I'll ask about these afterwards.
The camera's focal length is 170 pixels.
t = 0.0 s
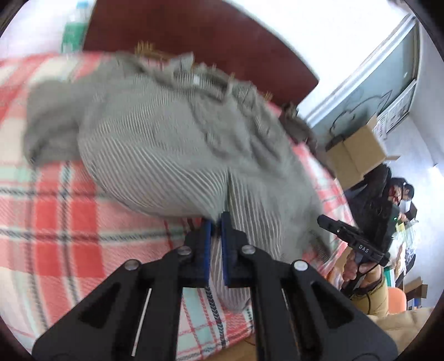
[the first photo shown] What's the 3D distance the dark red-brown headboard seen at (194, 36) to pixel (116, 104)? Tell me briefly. Roughly 36 centimeters in a straight line.
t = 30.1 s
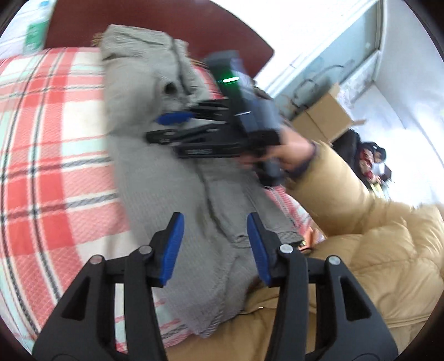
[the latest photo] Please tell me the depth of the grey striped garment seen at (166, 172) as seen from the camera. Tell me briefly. 25 centimeters from the camera.
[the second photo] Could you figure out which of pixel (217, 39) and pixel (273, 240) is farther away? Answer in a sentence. That would be pixel (217, 39).
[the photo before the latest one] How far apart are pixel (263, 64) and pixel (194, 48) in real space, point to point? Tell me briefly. About 24 centimeters.
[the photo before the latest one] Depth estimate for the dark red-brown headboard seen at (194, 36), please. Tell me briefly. 36 centimeters, roughly.
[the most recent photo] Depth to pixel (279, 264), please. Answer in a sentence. The depth is 7 centimeters.
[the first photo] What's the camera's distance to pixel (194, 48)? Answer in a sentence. The depth is 40 centimeters.
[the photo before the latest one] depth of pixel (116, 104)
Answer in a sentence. That's 19 centimeters.
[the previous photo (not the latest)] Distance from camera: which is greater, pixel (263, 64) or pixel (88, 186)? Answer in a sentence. Pixel (263, 64) is the farther one.
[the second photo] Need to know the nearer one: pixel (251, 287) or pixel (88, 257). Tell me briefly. Pixel (88, 257), I think.
